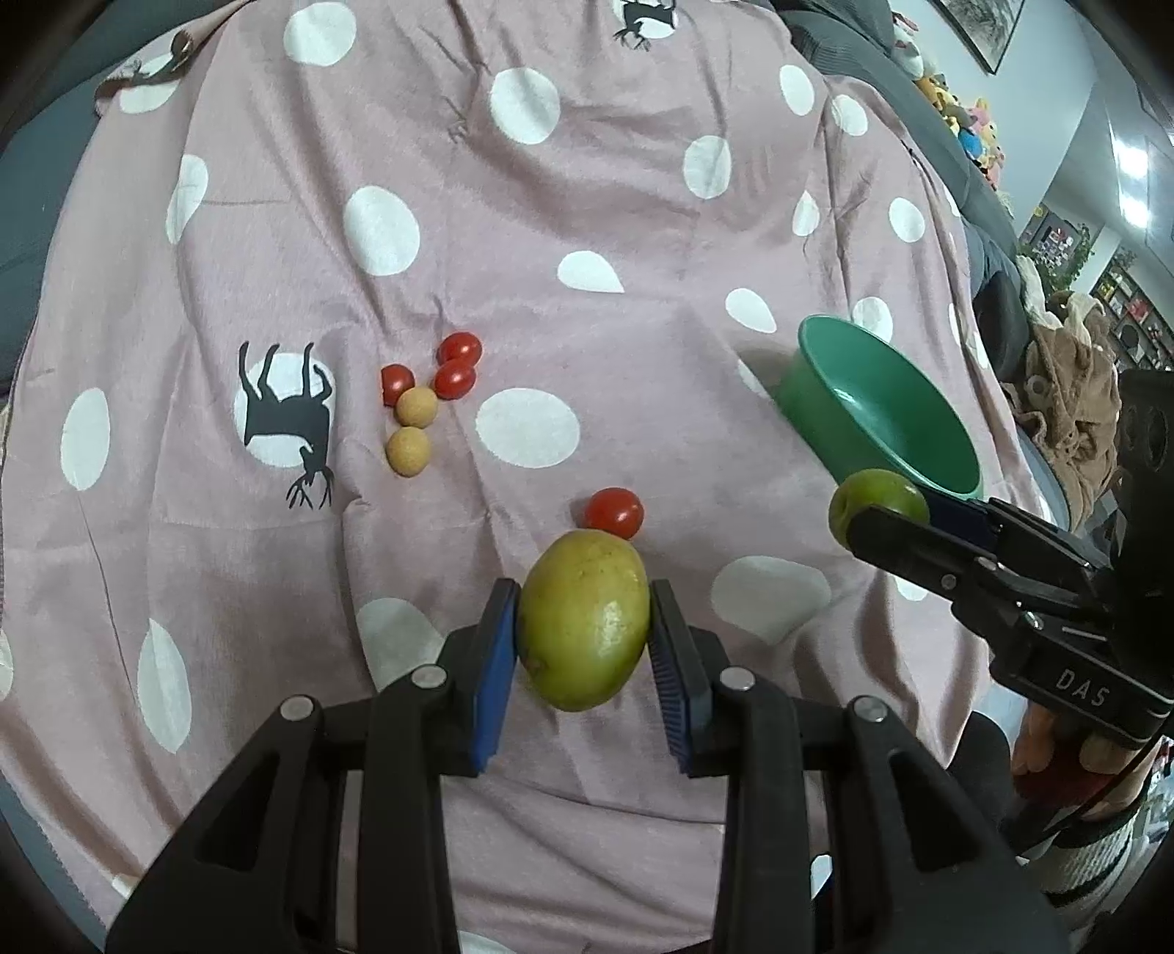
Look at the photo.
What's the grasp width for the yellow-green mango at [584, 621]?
Just about 3.1 centimetres.
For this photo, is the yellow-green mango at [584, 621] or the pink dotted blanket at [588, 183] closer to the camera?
I'd say the yellow-green mango.
